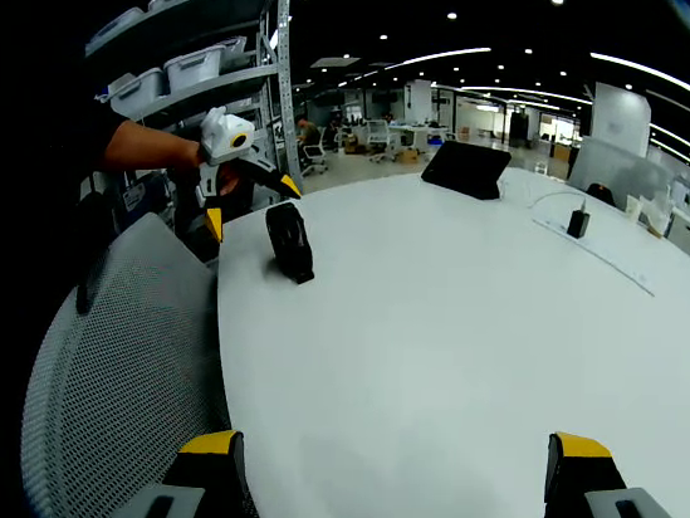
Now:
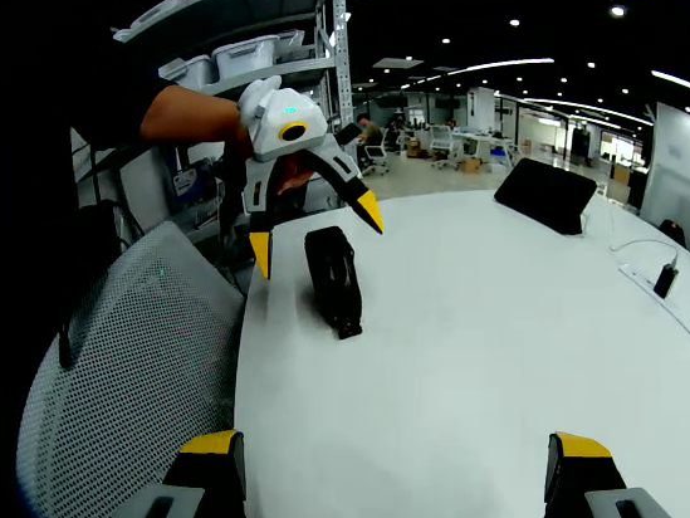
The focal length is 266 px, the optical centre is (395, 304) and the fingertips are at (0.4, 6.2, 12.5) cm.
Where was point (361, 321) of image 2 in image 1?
[313, 270]
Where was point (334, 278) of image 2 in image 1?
[291, 236]
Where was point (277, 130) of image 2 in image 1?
[229, 139]
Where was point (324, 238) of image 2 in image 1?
[280, 212]
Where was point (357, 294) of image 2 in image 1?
[309, 250]
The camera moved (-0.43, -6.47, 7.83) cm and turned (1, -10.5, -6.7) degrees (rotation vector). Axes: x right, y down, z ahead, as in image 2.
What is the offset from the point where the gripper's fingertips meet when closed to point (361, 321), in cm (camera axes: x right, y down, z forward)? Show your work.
In image 1: (313, 270)
Lens distortion: small
With the camera's turn undone = (313, 270) rotated by (-1, 10.5, 6.7) degrees = (368, 270)
Parallax in y = 270 − 321 = -51 px
Pixels from centre = 270 − 304 = -34 px
Depth = (focal length × move down − pixels from centre × move ahead) ÷ parallax = (266 × (-6.47) − (-34) × 7.83) ÷ (-51) = (-1721.02 − (-266.22)) ÷ (-51) = -1454.8 ÷ (-51) = 28.5 cm
Right of the camera = (x − centre x) × depth ÷ focal length = (361 − 395) × 28.5 ÷ 266 = -3.6 cm
Down from the camera = (y − centre y) × depth ÷ focal length = (321 − 304) × 28.5 ÷ 266 = 1.8 cm
Offset = (right, down, depth) − fingertips = (-3.6, 1.8, 28.5) − (0.4, 6.2, 12.5) = (-4.0, -4.4, 16.0) cm
Is that point where the fingertips would close? no
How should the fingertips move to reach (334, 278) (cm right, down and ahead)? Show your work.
In image 1: (291, 236)
Lens distortion: too large to triangulate
Depth by eye ≈ 25.3 cm
Right of the camera = (x − centre x) × depth ÷ focal length = (334 − 395) × 25.3 ÷ 266 = -5.8 cm
Down from the camera = (y − centre y) × depth ÷ focal length = (278 − 304) × 25.3 ÷ 266 = -2.5 cm
Offset = (right, down, depth) − fingertips = (-5.8, -2.5, 25.3) − (0.4, 6.2, 12.5) = (-6.2, -8.7, 12.8) cm
Is that point where the fingertips would close? no
